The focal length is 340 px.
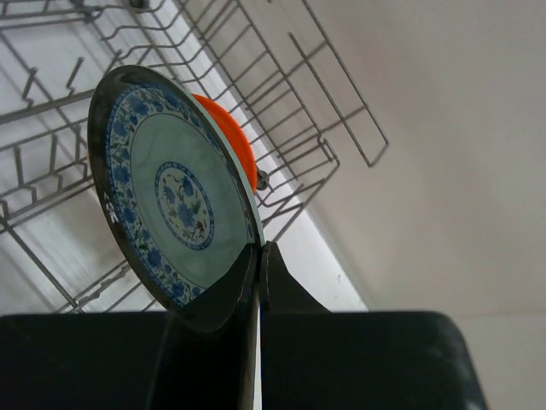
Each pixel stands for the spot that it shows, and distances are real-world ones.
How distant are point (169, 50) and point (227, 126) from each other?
25.0cm

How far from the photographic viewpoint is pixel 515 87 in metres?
0.425

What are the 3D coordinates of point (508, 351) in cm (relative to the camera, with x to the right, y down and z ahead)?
(36.6, 22.5, 52.2)

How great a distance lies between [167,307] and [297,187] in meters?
0.458

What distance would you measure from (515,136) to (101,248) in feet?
1.790

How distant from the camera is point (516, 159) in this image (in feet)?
1.511

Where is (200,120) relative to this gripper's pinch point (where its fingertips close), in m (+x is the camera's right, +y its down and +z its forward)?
(-0.029, -0.059, 0.005)

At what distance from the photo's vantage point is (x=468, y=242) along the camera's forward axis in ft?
1.804

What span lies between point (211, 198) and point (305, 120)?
0.438 metres

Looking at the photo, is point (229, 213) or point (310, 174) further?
point (310, 174)

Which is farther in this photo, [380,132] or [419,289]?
[419,289]

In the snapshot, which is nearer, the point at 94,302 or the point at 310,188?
the point at 94,302

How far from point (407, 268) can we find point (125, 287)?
19.24 inches

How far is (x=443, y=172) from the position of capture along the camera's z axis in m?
0.518

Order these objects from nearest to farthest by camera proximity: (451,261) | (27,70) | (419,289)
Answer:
1. (27,70)
2. (451,261)
3. (419,289)

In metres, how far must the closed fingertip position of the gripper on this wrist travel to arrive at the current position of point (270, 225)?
0.429

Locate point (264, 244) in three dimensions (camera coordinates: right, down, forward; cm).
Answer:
(-0.4, 1.5, 13.9)

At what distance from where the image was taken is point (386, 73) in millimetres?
492

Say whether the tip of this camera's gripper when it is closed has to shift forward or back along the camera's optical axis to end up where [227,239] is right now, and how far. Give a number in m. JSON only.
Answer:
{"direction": "forward", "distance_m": 0.030}

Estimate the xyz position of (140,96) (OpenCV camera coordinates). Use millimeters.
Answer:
(-71, -58, 177)

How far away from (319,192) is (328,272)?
0.505 feet

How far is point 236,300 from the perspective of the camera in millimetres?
84

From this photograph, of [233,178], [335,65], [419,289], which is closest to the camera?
[233,178]

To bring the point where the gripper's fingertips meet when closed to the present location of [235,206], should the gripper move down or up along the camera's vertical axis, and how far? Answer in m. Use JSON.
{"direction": "up", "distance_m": 0.020}

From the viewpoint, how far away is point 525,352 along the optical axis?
1.657 ft

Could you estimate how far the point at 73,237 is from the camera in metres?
0.365

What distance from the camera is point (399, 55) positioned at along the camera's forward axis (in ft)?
1.553
